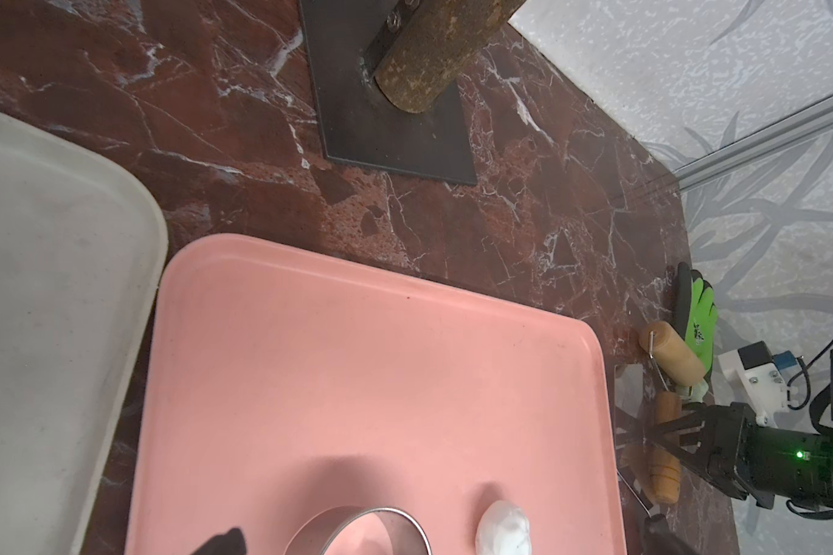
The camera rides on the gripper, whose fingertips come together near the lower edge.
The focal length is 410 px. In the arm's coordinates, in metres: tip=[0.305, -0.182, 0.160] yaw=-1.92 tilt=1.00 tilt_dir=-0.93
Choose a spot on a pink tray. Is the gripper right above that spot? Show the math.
Pink tray: pixel (343, 383)
Where the gripper would land: (251, 507)
Offset right in the picture: about 0.043 m
Offset up in the picture: about 0.060 m
Picture right, in the arm's axes = (cos(yaw), sin(yaw)) = (cos(-1.92), sin(-1.92)) = (-0.342, -0.940)
Picture up, in the arm's axes = (-sin(yaw), cos(yaw)) = (0.940, -0.342)
Move = offset right * picture right + offset up * picture up = 0.043 * (-0.342, -0.940) + 0.060 * (0.940, -0.342) = (0.042, -0.061) m
Goal = tip + move = (0.305, -0.182) + (0.042, -0.061) = (0.347, -0.243) m
Length of the move = sqrt(0.042^2 + (-0.061)^2) = 0.074 m
Lined up (within 0.02 m)? 0.074 >= 0.02, so no
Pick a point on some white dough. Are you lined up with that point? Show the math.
White dough: pixel (501, 533)
Where the gripper would land: (251, 507)
Offset right in the picture: about 0.150 m
Offset up in the picture: about -0.023 m
Picture right, in the arm's axes = (cos(yaw), sin(yaw)) = (cos(-1.92), sin(-1.92)) = (-0.342, -0.940)
Picture up, in the arm's axes = (-sin(yaw), cos(yaw)) = (0.940, -0.342)
Move = offset right * picture right + offset up * picture up = 0.150 * (-0.342, -0.940) + (-0.023) * (0.940, -0.342) = (-0.073, -0.133) m
Goal = tip + move = (0.305, -0.182) + (-0.073, -0.133) = (0.232, -0.315) m
Length of the move = sqrt((-0.073)^2 + (-0.133)^2) = 0.152 m
Lined up (within 0.02 m)? 0.152 >= 0.02, so no
